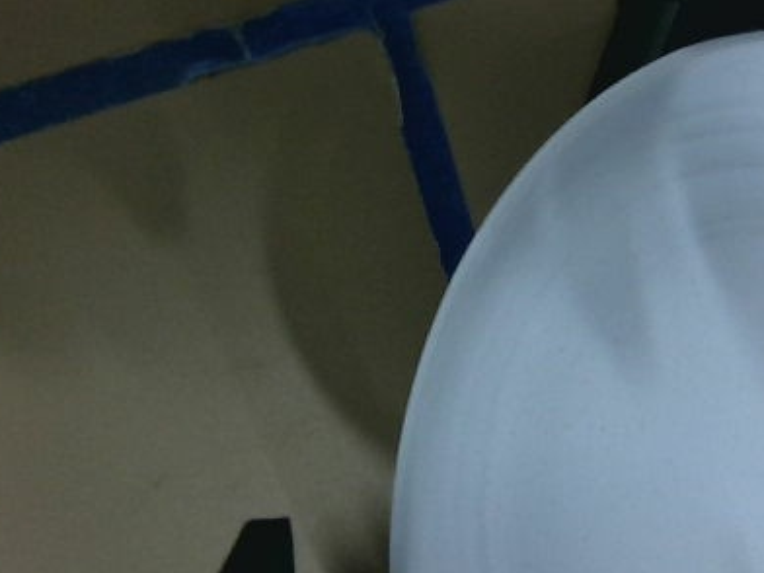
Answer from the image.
In the end effector's frame, what is the left/right and up/down move toward the blue plate located at column 763, row 394, in m?
right by 0.057 / up by 0.008
Please estimate how far the blue plate located at column 763, row 394 lies ahead of the gripper tips along its pointing axis. Answer in m.
0.061
